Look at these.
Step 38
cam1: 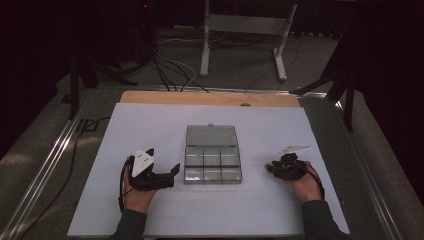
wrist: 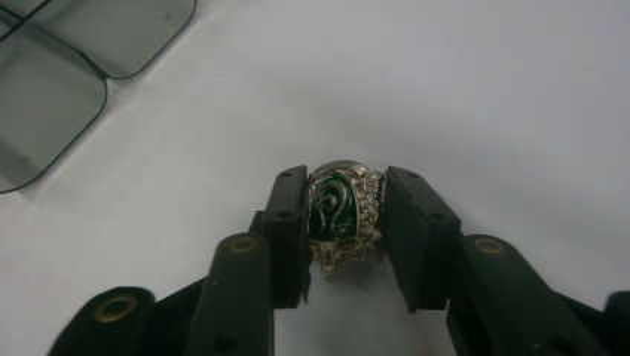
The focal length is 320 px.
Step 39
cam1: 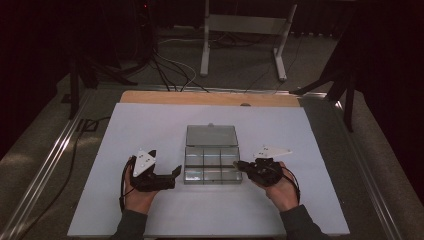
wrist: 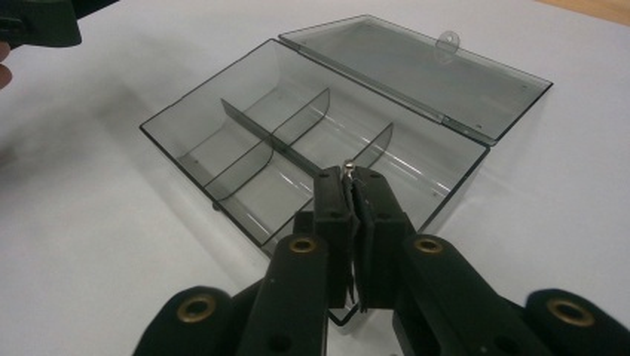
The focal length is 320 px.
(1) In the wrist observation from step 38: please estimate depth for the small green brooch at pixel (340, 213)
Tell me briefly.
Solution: Around 3.6 inches.
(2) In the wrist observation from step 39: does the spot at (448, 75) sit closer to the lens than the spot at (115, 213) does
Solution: Nope
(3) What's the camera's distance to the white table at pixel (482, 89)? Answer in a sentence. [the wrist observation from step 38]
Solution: It's about 5.2 inches away.
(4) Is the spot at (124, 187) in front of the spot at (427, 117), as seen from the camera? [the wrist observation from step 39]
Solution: Nope
